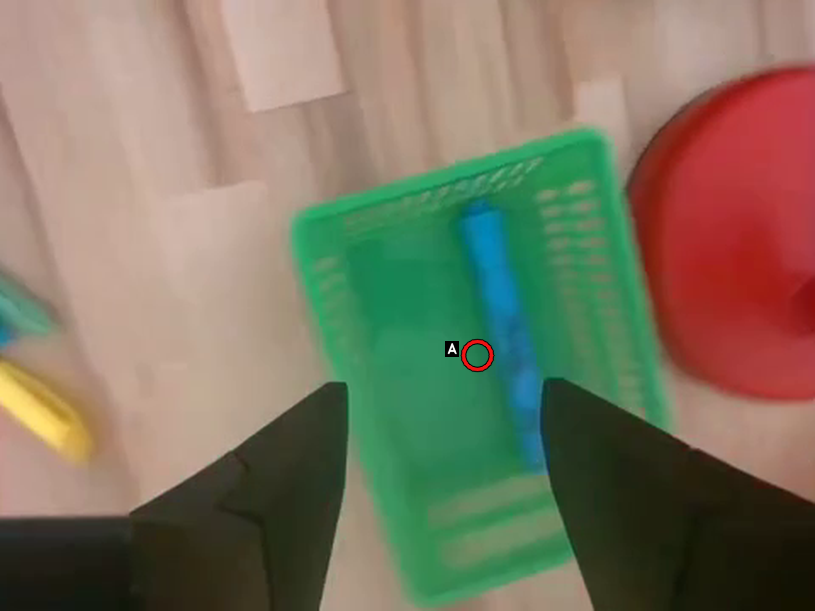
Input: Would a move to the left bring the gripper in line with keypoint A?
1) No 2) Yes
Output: 1
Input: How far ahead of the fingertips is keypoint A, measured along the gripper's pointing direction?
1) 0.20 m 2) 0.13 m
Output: 2
